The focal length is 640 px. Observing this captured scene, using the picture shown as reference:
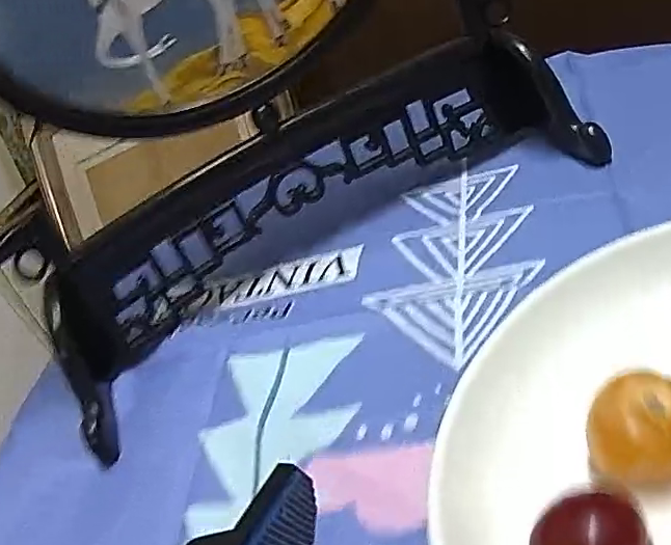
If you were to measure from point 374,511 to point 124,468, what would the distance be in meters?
0.174

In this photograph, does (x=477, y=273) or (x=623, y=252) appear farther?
(x=477, y=273)

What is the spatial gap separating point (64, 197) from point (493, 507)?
4.438 feet

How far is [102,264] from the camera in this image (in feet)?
1.301

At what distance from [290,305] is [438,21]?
32.84 inches

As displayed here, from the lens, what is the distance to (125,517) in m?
0.319

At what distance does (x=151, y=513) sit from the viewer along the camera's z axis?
1.027 ft

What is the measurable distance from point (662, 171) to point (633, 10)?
776mm

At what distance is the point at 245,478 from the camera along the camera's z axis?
30.2cm

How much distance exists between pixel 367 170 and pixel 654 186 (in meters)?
0.191

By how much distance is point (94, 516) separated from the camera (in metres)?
0.331

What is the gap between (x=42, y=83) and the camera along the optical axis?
0.344 meters

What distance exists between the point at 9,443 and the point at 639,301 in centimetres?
43.2

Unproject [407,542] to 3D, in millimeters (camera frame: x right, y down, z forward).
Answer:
(24, 105, 235)

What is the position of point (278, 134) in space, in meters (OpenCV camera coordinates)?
(-0.039, -0.087, 0.402)

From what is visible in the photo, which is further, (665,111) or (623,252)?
(665,111)

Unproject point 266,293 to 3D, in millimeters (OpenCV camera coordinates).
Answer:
(-47, 13, 429)

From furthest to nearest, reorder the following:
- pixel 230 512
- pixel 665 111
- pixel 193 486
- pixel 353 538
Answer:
pixel 665 111
pixel 193 486
pixel 230 512
pixel 353 538

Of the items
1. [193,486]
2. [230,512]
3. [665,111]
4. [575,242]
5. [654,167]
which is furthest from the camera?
[665,111]

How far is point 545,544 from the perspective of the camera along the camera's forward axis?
16.6 cm

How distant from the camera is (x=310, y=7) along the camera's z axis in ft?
1.228

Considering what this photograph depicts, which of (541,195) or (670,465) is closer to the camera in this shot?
(670,465)

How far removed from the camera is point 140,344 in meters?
0.430
